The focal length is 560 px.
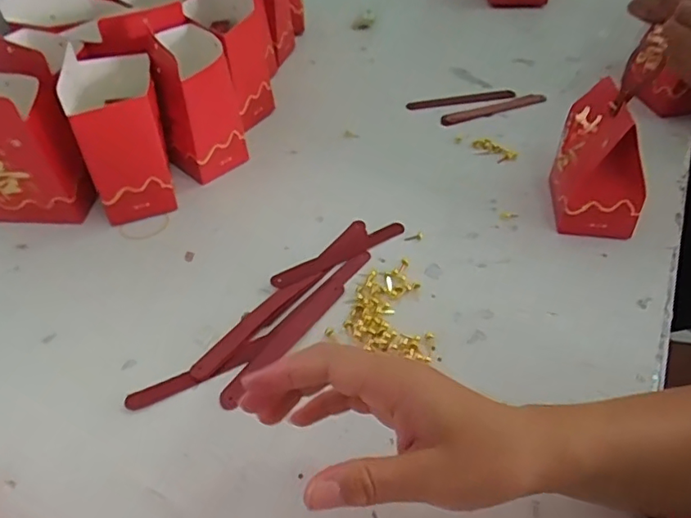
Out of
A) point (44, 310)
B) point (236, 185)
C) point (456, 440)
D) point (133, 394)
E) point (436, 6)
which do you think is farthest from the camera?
point (436, 6)

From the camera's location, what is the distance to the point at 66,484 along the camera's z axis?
0.339 m

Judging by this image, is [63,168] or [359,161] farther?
[359,161]

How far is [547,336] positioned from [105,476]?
1.026 ft

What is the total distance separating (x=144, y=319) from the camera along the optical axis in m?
0.426

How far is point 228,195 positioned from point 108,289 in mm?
153

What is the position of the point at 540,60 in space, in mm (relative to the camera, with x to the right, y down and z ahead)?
(251, -255, 715)

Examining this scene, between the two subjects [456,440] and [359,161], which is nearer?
[456,440]

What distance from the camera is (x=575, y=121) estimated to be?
482 millimetres

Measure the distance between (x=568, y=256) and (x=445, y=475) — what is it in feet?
0.961

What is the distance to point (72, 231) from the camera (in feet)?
1.634

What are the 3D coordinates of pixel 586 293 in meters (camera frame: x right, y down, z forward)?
(0.190, 0.027, 0.438)

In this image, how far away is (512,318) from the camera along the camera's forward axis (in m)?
0.421

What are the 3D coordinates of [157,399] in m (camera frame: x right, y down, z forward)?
(-0.127, 0.095, 0.375)

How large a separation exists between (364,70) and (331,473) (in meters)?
0.610

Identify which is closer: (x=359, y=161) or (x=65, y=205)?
(x=65, y=205)

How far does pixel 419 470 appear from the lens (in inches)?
9.17

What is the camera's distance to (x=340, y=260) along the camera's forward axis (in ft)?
1.534

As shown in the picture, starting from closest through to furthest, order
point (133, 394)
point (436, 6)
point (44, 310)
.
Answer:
point (133, 394) → point (44, 310) → point (436, 6)

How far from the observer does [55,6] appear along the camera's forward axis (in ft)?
1.897

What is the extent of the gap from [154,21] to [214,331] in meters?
0.342

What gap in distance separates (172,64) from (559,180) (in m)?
0.344

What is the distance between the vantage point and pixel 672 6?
0.562m
